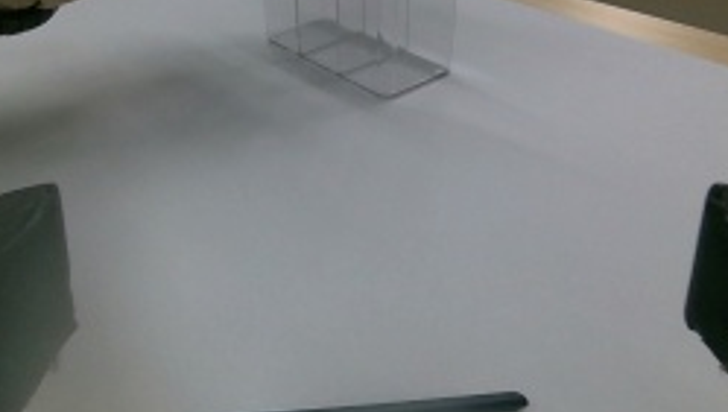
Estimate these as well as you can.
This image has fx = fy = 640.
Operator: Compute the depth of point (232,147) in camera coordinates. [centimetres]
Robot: 33.5
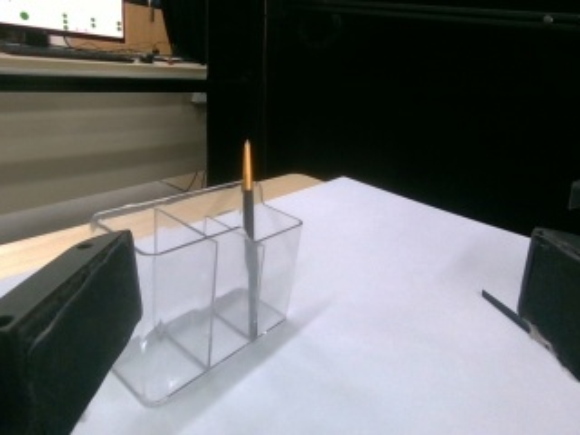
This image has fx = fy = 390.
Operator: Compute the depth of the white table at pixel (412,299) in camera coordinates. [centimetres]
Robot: 36.7
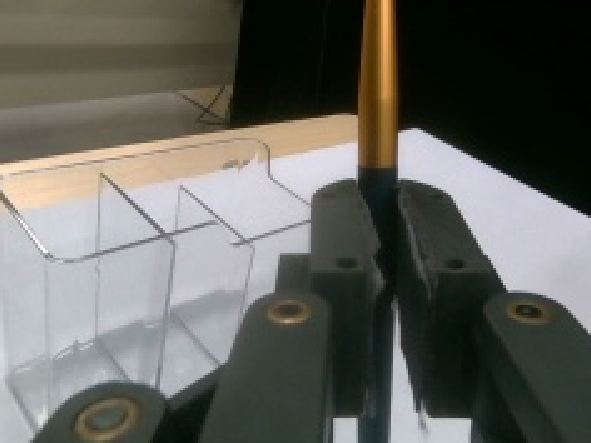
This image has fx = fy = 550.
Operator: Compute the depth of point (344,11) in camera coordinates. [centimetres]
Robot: 145.1
